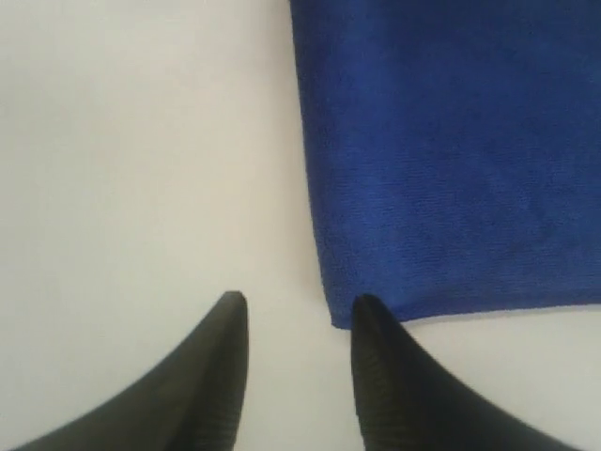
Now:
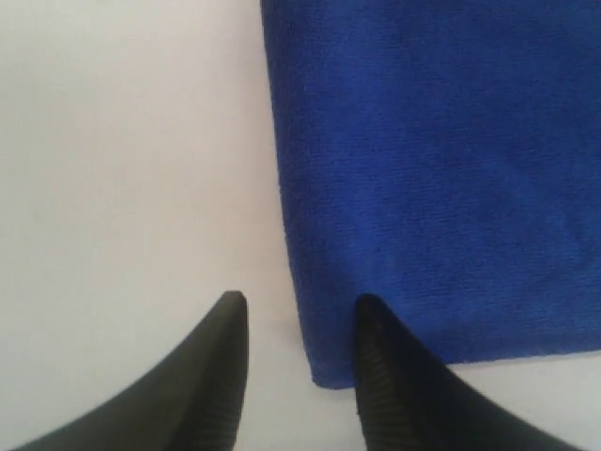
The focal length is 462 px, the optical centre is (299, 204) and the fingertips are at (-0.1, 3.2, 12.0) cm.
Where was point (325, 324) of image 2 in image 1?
[341, 277]
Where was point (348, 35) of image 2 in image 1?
[363, 54]
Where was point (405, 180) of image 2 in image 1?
[404, 171]
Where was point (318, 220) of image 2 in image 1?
[338, 199]
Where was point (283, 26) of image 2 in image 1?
[311, 49]
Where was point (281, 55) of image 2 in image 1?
[309, 72]
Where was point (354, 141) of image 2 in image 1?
[365, 139]
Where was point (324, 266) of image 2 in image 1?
[342, 235]
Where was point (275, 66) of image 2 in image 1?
[304, 80]
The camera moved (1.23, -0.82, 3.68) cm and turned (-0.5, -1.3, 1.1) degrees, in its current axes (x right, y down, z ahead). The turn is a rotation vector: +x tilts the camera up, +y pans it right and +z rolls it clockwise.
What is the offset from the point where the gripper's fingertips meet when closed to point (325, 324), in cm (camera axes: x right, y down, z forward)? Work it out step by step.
Match in image 1: (341, 277)
Lens distortion: small
Corrected for the turn = (341, 277) rotated by (0.5, 1.3, -1.1) degrees = (353, 272)
Parallax in y = 272 - 324 = -52 px
Pixels from centre = 272 - 204 = 68 px
Depth = (focal length * move down - pixels from centre * move ahead) / parallax = (462 * (-0.82) - 68 * 3.68) / (-52) = (-378.84 - 250.24) / (-52) = -629.08 / (-52) = 12.1 cm
Right of the camera = (x - centre x) * depth / focal length = (325 - 299) * 12.1 / 462 = 0.7 cm
Down from the camera = (y - centre y) * depth / focal length = (324 - 204) * 12.1 / 462 = 3.1 cm
Offset = (right, down, depth) - fingertips = (0.7, 3.1, 12.1) - (-0.1, 3.2, 12.0) = (0.8, -0.1, 0.1) cm
Between the fingers? yes
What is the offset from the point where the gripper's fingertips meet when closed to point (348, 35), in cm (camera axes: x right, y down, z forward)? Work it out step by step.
Match in image 1: (363, 54)
Lens distortion: small
Corrected for the turn = (363, 54) rotated by (0.5, 1.3, -1.1) degrees = (371, 48)
Parallax in x = 371 - 348 = 23 px
Pixels from centre = 371 - 299 = 72 px
Depth = (focal length * move right - pixels from centre * move ahead) / parallax = (462 * 1.23 - 72 * 3.68) / 23 = (568.26 - 264.96) / 23 = 303.3 / 23 = 13.2 cm
Right of the camera = (x - centre x) * depth / focal length = (348 - 299) * 13.2 / 462 = 1.4 cm
Down from the camera = (y - centre y) * depth / focal length = (35 - 204) * 13.2 / 462 = -4.8 cm
Offset = (right, down, depth) - fingertips = (1.4, -4.8, 13.2) - (-0.1, 3.2, 12.0) = (1.5, -8.0, 1.2) cm
Between the fingers? no
